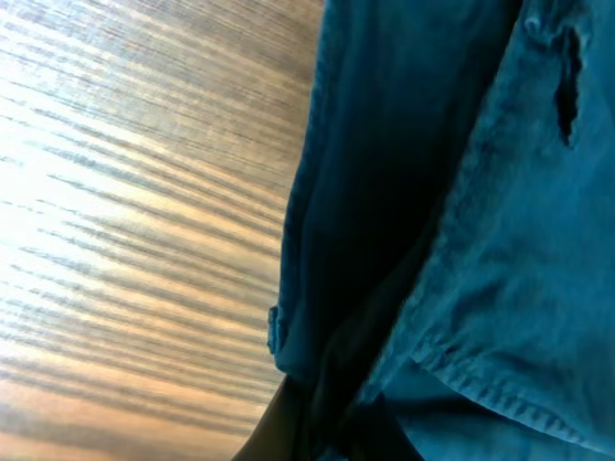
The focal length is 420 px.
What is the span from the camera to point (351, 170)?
13.6cm

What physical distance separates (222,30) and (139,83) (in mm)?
28

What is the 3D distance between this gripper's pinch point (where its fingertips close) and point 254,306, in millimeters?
71

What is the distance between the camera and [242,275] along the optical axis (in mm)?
154

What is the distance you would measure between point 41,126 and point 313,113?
0.077 meters

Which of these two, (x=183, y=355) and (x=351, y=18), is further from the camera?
(x=183, y=355)

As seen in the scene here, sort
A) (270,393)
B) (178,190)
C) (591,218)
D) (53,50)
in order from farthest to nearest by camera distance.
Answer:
(270,393) → (591,218) → (178,190) → (53,50)

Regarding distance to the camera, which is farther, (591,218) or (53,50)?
(591,218)

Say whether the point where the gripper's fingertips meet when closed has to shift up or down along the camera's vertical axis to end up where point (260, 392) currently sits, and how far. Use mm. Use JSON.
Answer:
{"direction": "down", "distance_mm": 37}

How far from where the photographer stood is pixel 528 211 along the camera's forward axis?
152 millimetres

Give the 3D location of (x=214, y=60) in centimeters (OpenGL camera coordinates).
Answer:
(-2.6, 4.8, -11.9)

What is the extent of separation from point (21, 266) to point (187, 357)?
0.066m

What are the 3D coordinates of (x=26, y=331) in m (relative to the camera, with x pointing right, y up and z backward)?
(-0.098, -0.035, -0.151)

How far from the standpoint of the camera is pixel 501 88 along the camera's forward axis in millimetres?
133

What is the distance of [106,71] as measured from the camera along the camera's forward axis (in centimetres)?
11.6

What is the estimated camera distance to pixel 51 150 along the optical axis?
12.4 cm

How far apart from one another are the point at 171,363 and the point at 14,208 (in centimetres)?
7.8

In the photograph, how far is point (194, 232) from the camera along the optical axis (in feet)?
0.468

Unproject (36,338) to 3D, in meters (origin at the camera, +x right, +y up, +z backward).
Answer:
(-0.096, -0.039, -0.153)

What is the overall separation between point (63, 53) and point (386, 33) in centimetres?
8.8

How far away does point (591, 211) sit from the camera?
0.156 meters

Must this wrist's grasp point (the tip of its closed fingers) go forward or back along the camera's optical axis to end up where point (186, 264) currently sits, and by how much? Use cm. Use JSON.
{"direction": "forward", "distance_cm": 5.3}

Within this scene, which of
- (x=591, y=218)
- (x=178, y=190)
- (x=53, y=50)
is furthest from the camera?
(x=591, y=218)

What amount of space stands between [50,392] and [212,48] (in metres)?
0.143

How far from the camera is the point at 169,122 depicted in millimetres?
125

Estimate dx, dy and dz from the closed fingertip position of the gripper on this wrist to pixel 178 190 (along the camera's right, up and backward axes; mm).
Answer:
(-46, 47, -40)

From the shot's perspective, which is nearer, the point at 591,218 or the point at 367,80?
the point at 367,80
